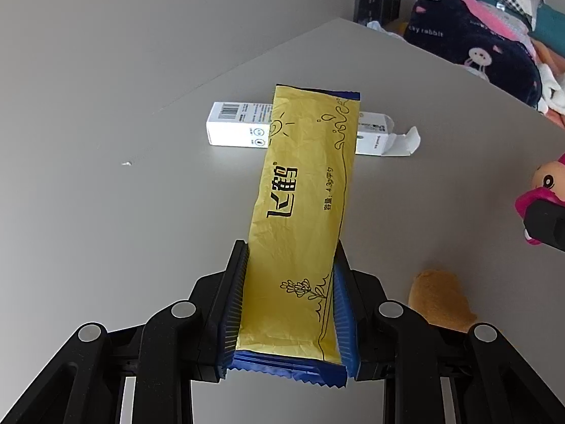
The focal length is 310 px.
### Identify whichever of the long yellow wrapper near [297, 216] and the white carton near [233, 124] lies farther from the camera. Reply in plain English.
Seen from the camera, of the long yellow wrapper near [297, 216] and the white carton near [233, 124] the further one is the white carton.

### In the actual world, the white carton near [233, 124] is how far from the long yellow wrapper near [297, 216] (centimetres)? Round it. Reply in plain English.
Measured point to point, the white carton near [233, 124] and the long yellow wrapper near [297, 216] are 14 cm apart.

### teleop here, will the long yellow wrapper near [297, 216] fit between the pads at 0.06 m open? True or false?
True

